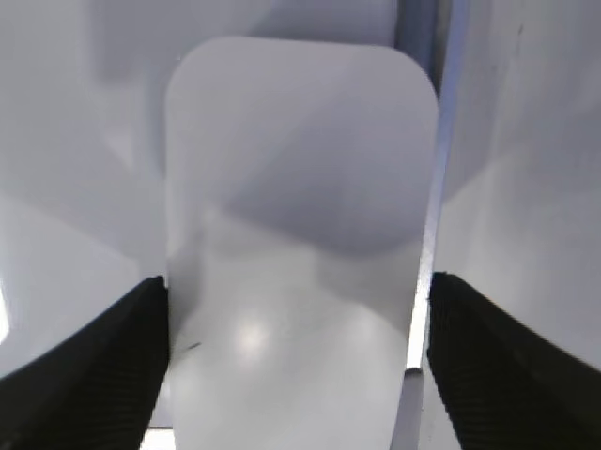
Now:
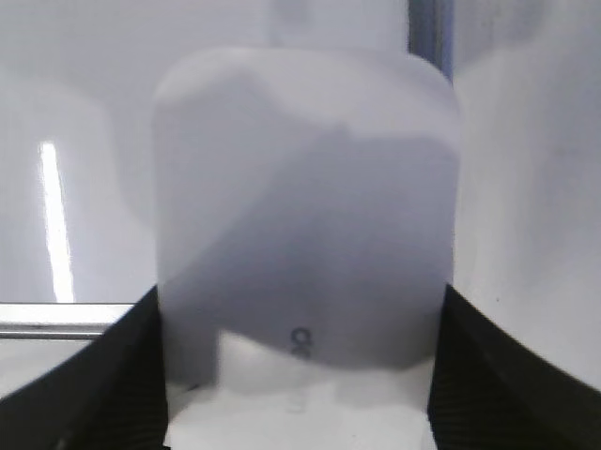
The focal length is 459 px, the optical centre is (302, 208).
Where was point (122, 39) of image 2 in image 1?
out of view
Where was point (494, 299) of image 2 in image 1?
hidden
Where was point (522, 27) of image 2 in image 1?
[542, 79]
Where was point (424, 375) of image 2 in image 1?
moved
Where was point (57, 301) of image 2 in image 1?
out of view
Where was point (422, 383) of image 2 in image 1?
moved
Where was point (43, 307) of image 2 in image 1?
out of view
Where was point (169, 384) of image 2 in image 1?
on the gripper
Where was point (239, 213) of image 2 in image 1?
out of view
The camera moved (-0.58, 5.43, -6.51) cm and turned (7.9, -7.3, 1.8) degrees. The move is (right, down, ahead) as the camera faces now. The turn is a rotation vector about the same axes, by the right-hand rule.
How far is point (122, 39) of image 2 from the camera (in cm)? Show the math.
Same point in image 1: out of view, so can't triangulate
Estimated depth ≈ 20.9 cm
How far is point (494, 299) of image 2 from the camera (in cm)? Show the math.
Same point in image 1: hidden, so can't triangulate
Estimated depth ≈ 22.2 cm
